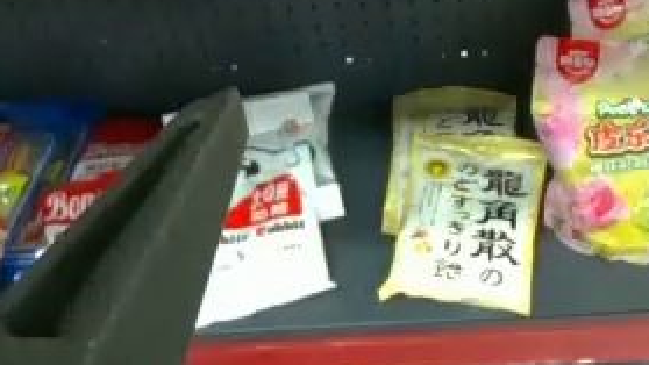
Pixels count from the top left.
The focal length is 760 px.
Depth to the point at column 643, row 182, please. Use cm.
The point at column 643, row 182 appears at a camera distance of 61.4 cm.
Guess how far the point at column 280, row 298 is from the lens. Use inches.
The depth of the point at column 280, row 298 is 27.4 in.
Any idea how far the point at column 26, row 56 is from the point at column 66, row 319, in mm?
The Euclidean distance from the point at column 26, row 56 to the point at column 66, row 319 measures 832 mm.
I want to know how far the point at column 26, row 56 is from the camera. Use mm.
The point at column 26, row 56 appears at a camera distance of 864 mm.
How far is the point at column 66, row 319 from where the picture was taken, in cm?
The point at column 66, row 319 sits 9.0 cm from the camera.
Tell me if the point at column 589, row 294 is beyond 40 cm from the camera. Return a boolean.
true
